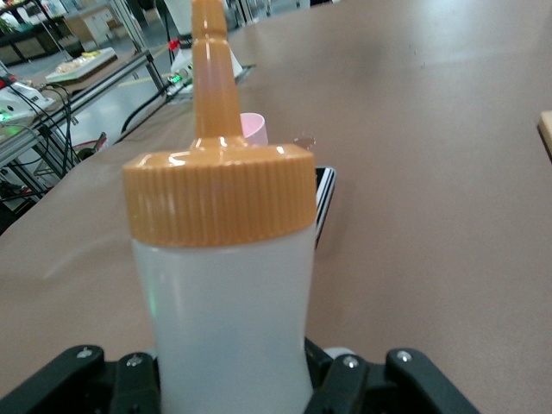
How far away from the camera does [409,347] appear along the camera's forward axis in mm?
284

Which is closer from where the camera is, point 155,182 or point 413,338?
point 155,182

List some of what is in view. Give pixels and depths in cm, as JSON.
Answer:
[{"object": "bottle", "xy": [225, 292], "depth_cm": 8.6}]

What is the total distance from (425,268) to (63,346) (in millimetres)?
417

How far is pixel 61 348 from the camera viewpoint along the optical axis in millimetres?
387

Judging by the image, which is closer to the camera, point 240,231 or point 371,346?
point 240,231

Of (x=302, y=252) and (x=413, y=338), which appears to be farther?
(x=413, y=338)

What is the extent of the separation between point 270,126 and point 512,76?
16.79 inches

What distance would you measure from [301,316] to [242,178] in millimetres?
57

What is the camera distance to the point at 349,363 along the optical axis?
11.1 cm

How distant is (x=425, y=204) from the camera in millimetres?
398

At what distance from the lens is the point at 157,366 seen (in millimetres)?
111

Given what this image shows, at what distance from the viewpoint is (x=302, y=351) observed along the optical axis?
4.57 inches

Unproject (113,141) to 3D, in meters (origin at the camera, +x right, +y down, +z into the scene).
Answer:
(-0.412, -0.169, 0.830)

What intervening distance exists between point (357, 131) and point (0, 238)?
68.5 centimetres

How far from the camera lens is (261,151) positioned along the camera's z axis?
90mm

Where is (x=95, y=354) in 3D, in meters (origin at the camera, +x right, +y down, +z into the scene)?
(-0.056, 0.045, 0.101)

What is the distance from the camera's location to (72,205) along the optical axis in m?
0.639
